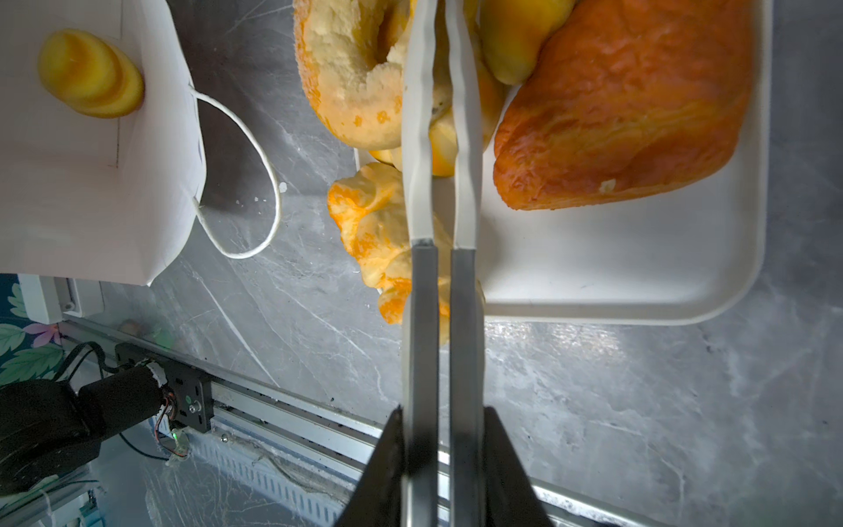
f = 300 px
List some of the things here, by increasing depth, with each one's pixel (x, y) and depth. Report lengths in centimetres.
round bread ring: [357, 95], 12.8 cm
yellow bread roll: [513, 33], 13.0 cm
white tray: [687, 255], 15.6 cm
yellow croissant: [368, 208], 16.2 cm

